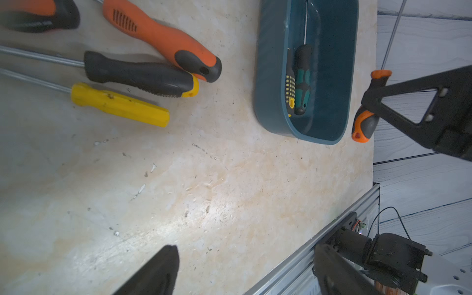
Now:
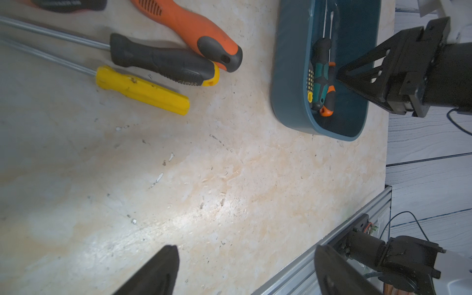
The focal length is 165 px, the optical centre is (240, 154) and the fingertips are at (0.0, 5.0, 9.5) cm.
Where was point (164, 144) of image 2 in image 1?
[145, 156]
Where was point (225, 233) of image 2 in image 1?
[211, 240]
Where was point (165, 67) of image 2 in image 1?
[142, 81]
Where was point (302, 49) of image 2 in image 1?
[279, 58]
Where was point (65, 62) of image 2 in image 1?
[39, 81]
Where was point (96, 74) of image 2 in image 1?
[71, 92]
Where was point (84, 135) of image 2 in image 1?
[62, 151]
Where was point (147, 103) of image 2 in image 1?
[125, 117]
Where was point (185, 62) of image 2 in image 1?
[163, 76]
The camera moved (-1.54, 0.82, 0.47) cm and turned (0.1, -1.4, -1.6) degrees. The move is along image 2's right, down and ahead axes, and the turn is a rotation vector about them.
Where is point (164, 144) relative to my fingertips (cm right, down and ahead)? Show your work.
In image 1: (145, 156)
Lens distortion: small
Without the rotation = (145, 156) rotated by (-0.1, 1.4, 1.6) degrees = (150, 154)
Parallax in x = 150 - 164 = -14 px
Pixels from centre = 150 - 240 = -90 px
Depth = (focal length * move right - pixels from centre * move ahead) / parallax = (165 * (-1.54) - (-90) * 0.47) / (-14) = (-254.1 - (-42.3)) / (-14) = -211.8 / (-14) = 15.1 cm
Right of the camera = (x - centre x) * depth / focal length = (164 - 240) * 15.1 / 165 = -7.0 cm
Down from the camera = (y - centre y) * depth / focal length = (144 - 154) * 15.1 / 165 = -0.9 cm
Offset = (right, down, depth) - fingertips = (-7.0, -0.9, 15.1) - (0.0, 5.0, 9.5) = (-7.0, -5.9, 5.6) cm
Would the fingertips close on that exact spot? no
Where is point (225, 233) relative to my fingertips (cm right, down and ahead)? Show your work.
In image 1: (211, 240)
Lens distortion: small
Without the rotation = (211, 240) rotated by (-0.1, 1.4, 1.6) degrees = (213, 239)
Parallax in x = 213 - 225 = -12 px
Pixels from centre = 213 - 240 = -27 px
Depth = (focal length * move right - pixels from centre * move ahead) / parallax = (165 * (-1.54) - (-27) * 0.47) / (-12) = (-254.1 - (-12.69)) / (-12) = -241.41 / (-12) = 20.1 cm
Right of the camera ≈ -1.9 cm
Down from the camera ≈ 9.0 cm
Offset = (right, down, depth) - fingertips = (-1.9, 9.0, 20.1) - (0.0, 5.0, 9.5) = (-1.9, 4.0, 10.6) cm
Would the fingertips close on that exact spot? no
